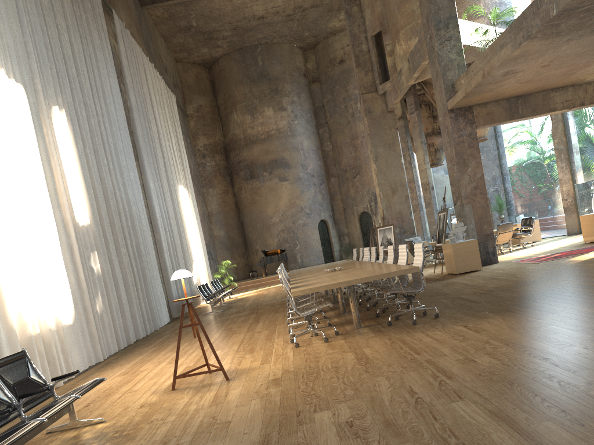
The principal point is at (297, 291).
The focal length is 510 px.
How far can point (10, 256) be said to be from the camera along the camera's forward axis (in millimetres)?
6256

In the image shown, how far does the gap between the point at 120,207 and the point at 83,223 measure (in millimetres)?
2453

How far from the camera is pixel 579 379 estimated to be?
11.4 ft

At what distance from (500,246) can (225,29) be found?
15.6m

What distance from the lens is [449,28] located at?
1207 centimetres

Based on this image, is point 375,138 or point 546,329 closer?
point 546,329

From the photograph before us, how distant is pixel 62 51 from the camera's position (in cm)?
952

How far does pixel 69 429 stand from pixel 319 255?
21752 millimetres

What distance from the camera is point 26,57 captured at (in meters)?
7.88

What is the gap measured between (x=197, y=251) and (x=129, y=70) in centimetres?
700

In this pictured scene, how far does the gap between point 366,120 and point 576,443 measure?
18.0m

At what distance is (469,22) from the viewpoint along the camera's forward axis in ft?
44.4

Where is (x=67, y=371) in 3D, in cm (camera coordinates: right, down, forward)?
(-324, 114, 721)

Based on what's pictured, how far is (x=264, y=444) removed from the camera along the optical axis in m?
3.43

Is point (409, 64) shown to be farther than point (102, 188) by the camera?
Yes

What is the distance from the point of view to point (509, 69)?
9.75 meters

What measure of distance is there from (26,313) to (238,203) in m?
21.4

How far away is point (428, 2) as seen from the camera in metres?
12.1

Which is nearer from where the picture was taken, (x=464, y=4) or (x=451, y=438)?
(x=451, y=438)

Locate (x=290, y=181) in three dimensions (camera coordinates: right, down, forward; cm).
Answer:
(-33, -551, 2555)

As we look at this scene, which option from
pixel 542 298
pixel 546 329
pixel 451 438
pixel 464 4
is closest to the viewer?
pixel 451 438

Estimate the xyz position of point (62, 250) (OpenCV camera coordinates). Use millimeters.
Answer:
(-3622, -631, 7888)

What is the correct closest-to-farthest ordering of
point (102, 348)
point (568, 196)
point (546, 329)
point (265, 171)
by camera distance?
point (546, 329) → point (102, 348) → point (568, 196) → point (265, 171)
